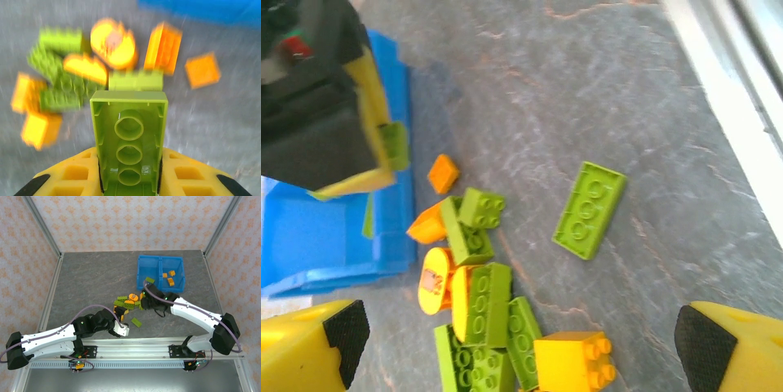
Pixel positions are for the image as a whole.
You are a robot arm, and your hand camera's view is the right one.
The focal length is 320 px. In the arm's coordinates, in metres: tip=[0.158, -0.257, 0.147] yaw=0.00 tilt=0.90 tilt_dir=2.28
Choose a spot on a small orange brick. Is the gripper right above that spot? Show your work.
Small orange brick: pixel (443, 174)
Where the gripper would land: (669, 282)
Offset right in the image ≈ -0.216 m
Offset up in the image ≈ 0.106 m
Image right, in the arm's axes = (cos(yaw), sin(yaw)) = (cos(0.00), sin(0.00)) = (1.000, 0.000)
Image up, in the arm's axes = (-sin(yaw), cos(yaw)) = (0.000, 1.000)
Move = offset right × image right + offset up × image up = -0.216 × (1.000, 0.000) + 0.106 × (0.000, 1.000) = (-0.216, 0.106) m
New position = tip + move = (0.158, -0.257) + (-0.216, 0.106) = (-0.058, -0.151) m
Distance to move = √((-0.216)² + 0.106²) = 0.241 m
Lined up (within 0.02 m)? 0.241 ≥ 0.02, so no
